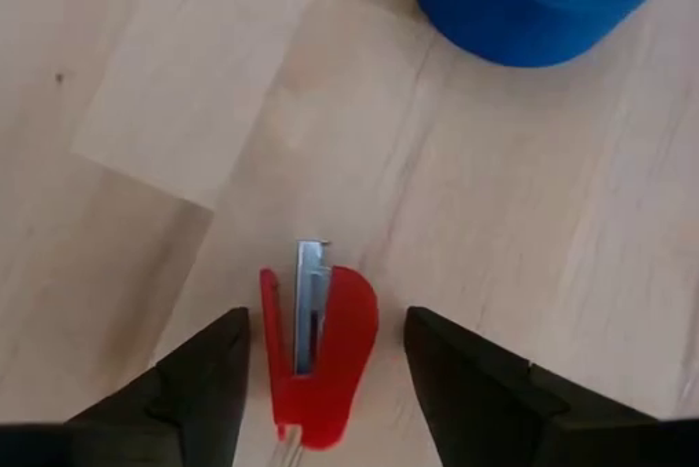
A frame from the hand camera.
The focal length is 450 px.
Prompt: The blue tape roll at (527, 29) is the target. How far do I shift sideways and vertically to align? Give it in m. Leave out the unit. Positive means right and down.
Response: 0.050, -0.068

Prompt: How far left or right should I steer the arm to line up with the red stapler at (314, 353)? Give it in m. Leave out the unit. Count right as positive.
Response: -0.005

Prompt: find the forward offset of the blue tape roll at (527, 29) from the fingertips along the gripper's axis
Give it in m. Leave out the unit.
Response: 0.029

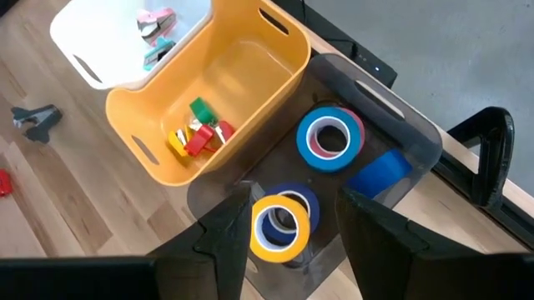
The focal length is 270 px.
Prompt: The yellow tape roll at (279, 227) is the target. How far do I shift sideways and vertically to align? Give it in m. Leave out the unit. Use signs: + is right and down.
Response: -0.002, 0.116

Prompt: How far left or right should I steer the arm to line up with the blue roll at (380, 170)? Give it in m. Leave out the unit. Use signs: + is right.
Response: 0.083

Prompt: find the forward offset of the blue roll at (380, 170) from the fingertips along the gripper's axis
Give it in m. Leave out the unit.
Response: 0.118

